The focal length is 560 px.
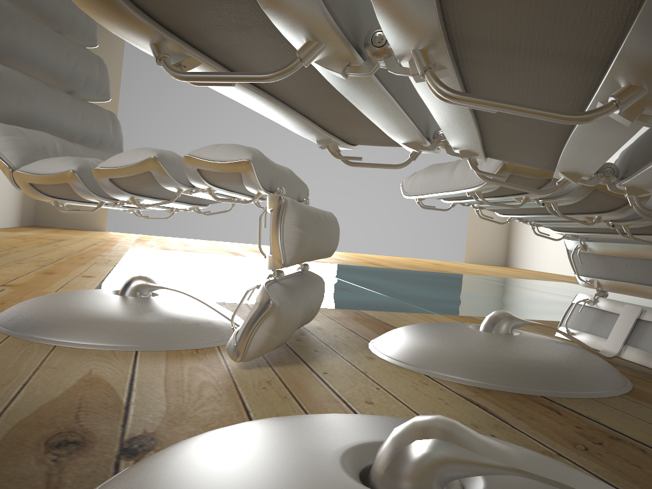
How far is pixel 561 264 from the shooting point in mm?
6767

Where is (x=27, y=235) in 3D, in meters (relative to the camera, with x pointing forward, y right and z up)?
(4.12, -2.18, -0.06)

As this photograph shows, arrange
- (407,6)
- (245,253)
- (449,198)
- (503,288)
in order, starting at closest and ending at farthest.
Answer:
(407,6) < (449,198) < (503,288) < (245,253)

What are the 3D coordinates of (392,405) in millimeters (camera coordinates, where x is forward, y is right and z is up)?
(836, 99, -264)

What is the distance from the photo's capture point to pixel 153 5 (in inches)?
11.6

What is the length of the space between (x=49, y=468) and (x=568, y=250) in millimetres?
1412

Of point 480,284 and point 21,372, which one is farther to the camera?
point 480,284

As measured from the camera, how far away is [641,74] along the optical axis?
0.24m

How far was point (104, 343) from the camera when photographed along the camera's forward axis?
3.32ft

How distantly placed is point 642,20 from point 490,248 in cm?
786

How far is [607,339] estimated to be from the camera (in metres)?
1.34

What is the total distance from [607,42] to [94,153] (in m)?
1.26

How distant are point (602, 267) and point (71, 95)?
1.43 metres

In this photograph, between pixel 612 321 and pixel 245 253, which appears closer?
pixel 612 321

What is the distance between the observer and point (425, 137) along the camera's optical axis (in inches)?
22.7

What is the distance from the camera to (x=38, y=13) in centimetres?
136

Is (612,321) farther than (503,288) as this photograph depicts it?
No

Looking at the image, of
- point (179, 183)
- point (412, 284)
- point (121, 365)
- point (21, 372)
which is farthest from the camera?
point (412, 284)

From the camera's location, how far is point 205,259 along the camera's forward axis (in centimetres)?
349

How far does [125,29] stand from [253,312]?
69 centimetres

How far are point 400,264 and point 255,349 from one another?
14.7 feet

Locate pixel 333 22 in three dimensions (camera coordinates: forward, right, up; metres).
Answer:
(0.28, 0.00, 0.10)

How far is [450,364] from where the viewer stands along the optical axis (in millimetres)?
1052
